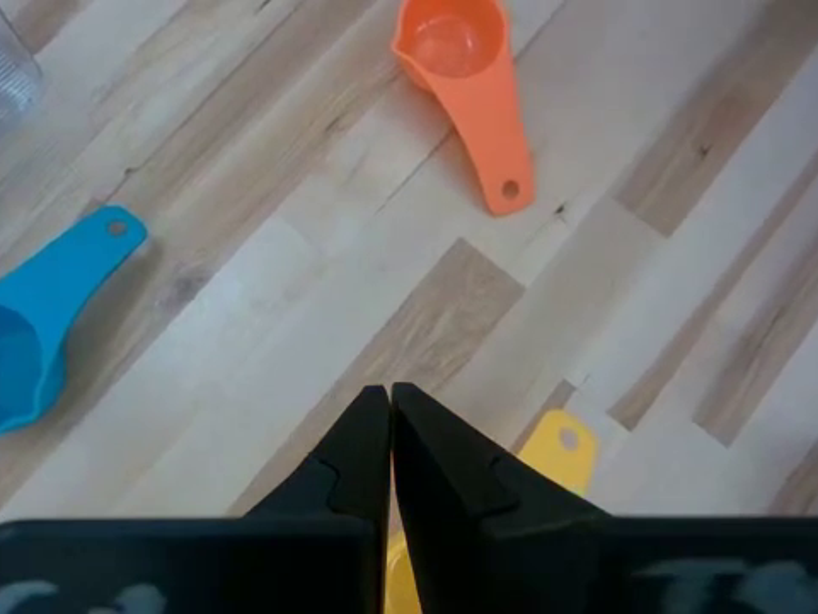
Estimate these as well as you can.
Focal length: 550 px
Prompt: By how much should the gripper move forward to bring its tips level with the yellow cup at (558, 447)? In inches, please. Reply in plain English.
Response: Looks like 4.6 in.

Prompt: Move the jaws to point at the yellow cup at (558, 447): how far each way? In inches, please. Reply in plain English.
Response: Move 3.5 in to the right and 3.4 in down.

